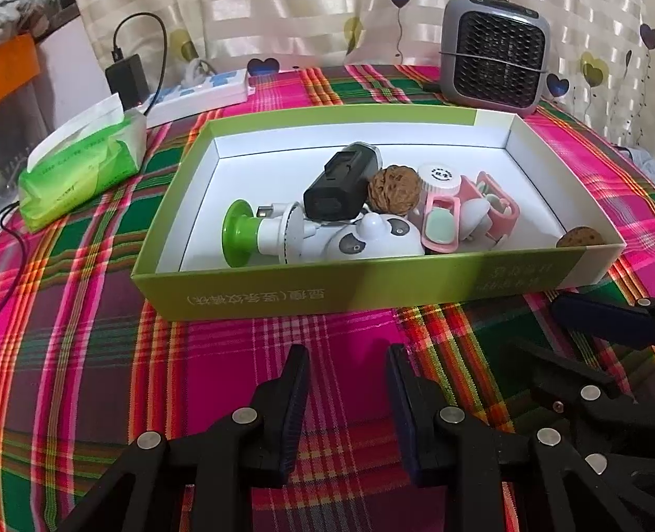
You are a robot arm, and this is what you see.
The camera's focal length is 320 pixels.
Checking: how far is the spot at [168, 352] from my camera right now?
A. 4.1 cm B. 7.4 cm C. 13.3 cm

C.

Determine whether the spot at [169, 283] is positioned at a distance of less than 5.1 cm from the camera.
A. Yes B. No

B.

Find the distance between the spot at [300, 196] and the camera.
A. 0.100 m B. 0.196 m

B.

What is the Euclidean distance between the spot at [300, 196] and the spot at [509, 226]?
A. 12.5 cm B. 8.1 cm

A.

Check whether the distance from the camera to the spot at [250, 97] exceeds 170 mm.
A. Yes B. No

A.

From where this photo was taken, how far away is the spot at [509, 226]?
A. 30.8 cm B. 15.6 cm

B.

